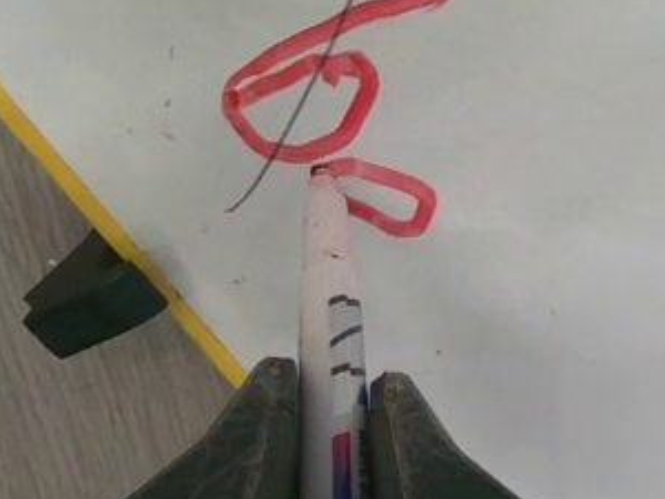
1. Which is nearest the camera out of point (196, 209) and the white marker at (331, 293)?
Closer: the white marker at (331, 293)
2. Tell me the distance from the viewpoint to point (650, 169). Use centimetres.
15.8 centimetres from the camera.
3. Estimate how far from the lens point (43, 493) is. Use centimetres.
Maybe 25.3 centimetres.
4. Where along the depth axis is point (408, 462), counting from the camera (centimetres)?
10.3 centimetres.
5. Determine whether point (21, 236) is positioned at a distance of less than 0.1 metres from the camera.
No.
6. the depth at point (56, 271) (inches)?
It's roughly 8.7 inches from the lens.
